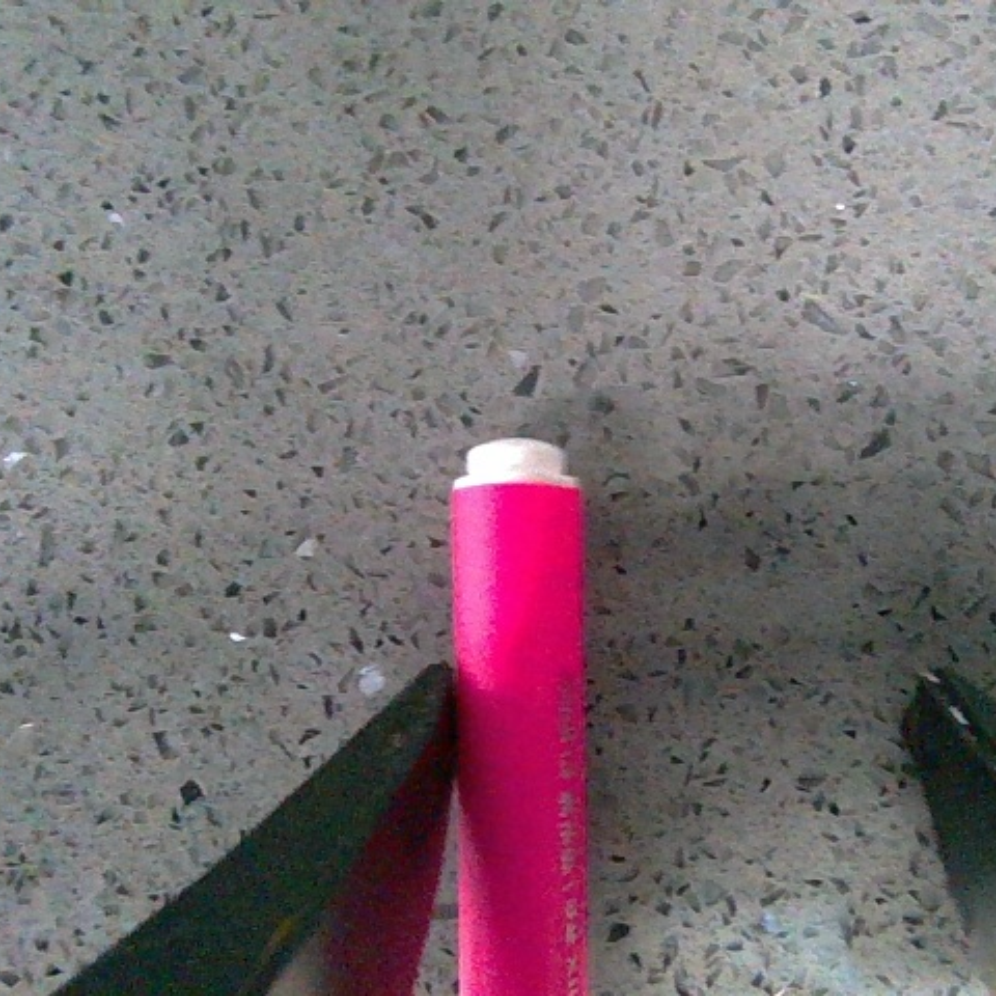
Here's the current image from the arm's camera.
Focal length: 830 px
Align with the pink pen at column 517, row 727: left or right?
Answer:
Left, I think.
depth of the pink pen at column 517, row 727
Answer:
91 mm, roughly.
